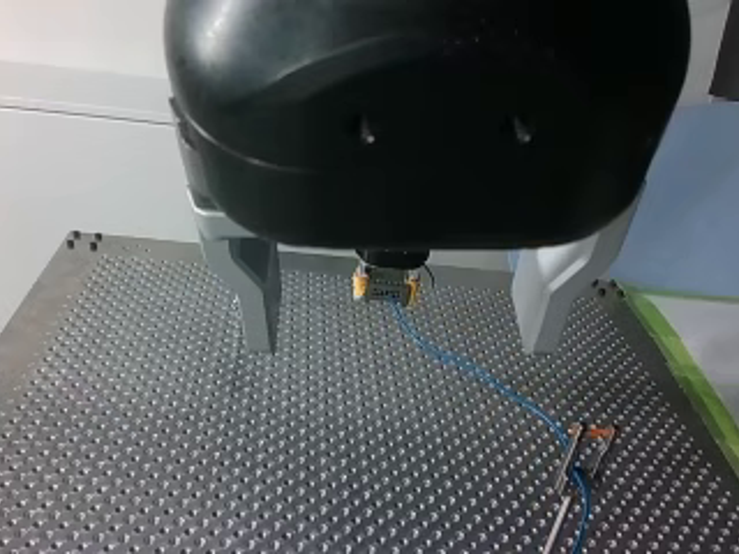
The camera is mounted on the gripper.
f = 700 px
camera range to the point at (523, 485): 677 mm.
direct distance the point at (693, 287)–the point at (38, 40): 1362 mm.
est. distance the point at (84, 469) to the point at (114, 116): 911 mm.
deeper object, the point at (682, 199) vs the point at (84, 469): The point at (682, 199).
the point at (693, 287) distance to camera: 1157 mm.
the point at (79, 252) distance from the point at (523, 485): 648 mm.
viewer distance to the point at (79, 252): 946 mm.
